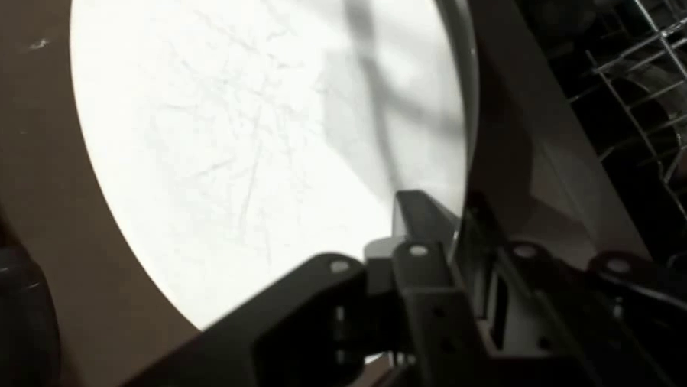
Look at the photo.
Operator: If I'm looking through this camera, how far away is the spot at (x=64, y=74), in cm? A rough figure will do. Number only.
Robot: 37
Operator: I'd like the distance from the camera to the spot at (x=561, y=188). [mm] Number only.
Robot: 180
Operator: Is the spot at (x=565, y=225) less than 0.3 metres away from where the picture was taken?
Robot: yes
